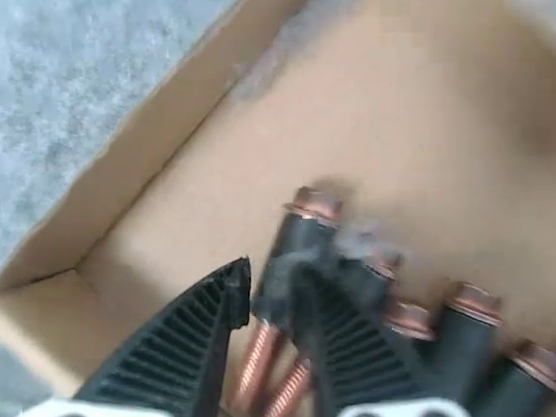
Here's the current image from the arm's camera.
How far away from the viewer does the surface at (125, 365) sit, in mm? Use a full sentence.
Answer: In this image, the depth of the surface at (125, 365) is roughly 87 mm.
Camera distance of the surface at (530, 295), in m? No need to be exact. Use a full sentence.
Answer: The z-distance from the camera to the surface at (530, 295) is 0.20 m.
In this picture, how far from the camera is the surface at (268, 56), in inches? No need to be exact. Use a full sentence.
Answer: The depth of the surface at (268, 56) is 8 in.
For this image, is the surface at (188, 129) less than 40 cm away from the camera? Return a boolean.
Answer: true
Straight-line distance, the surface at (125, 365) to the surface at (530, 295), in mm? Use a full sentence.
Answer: The 3D distance between the surface at (125, 365) and the surface at (530, 295) comes to 180 mm.
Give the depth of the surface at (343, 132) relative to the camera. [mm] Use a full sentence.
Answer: The z-distance from the camera to the surface at (343, 132) is 200 mm.
